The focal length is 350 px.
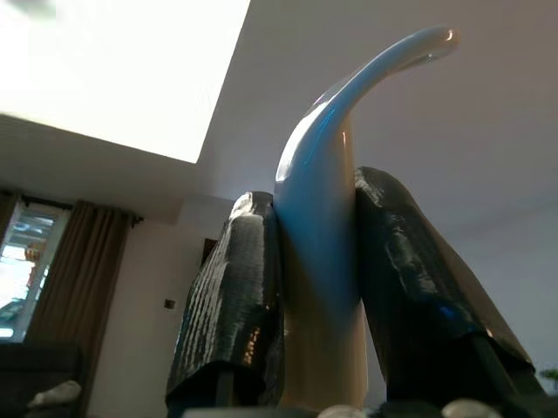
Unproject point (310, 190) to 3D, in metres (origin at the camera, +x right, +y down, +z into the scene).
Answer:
(0.007, -0.003, 0.078)

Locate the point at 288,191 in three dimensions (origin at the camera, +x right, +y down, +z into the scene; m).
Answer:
(0.002, -0.003, 0.080)

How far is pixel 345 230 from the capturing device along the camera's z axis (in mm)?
78

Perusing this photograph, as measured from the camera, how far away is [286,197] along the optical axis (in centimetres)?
8.0

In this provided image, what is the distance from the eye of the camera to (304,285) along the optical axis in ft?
0.258

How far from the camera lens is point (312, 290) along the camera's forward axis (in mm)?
79

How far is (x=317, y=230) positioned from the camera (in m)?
0.077

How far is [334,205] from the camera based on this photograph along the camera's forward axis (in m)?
0.078

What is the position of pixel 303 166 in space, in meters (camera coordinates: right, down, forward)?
(0.005, -0.008, 0.078)

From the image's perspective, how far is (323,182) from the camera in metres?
0.077

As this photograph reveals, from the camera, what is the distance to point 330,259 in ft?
0.254

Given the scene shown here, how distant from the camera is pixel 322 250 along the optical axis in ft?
0.253

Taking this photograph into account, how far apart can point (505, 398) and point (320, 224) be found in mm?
61
